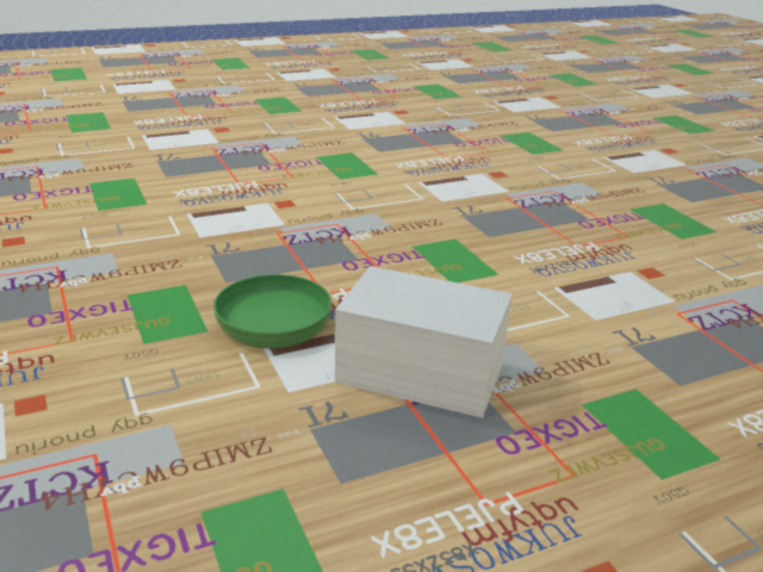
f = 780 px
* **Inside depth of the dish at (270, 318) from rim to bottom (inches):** 0.4
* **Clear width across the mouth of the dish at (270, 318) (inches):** 2.5
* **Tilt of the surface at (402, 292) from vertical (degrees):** 90
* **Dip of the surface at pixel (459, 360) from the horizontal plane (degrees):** 90
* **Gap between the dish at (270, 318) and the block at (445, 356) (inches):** 0.9
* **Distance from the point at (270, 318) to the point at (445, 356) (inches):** 4.7
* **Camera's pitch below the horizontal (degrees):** 29
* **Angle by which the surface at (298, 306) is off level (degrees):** 0
